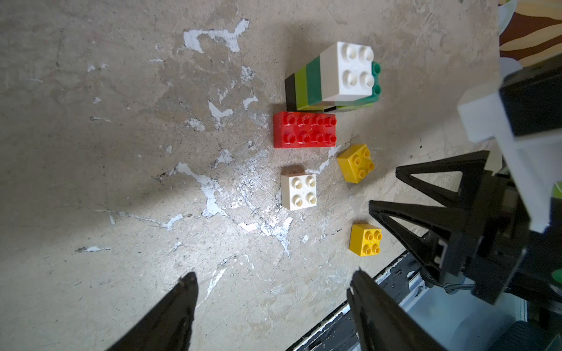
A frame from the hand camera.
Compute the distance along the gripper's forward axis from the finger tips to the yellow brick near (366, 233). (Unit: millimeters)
121 millimeters
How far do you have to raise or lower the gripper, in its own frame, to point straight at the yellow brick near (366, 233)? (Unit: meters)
0.083 meters down
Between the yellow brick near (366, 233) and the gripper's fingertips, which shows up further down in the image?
the gripper's fingertips
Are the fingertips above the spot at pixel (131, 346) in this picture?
yes
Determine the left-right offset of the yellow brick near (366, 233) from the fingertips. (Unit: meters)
0.107 meters right
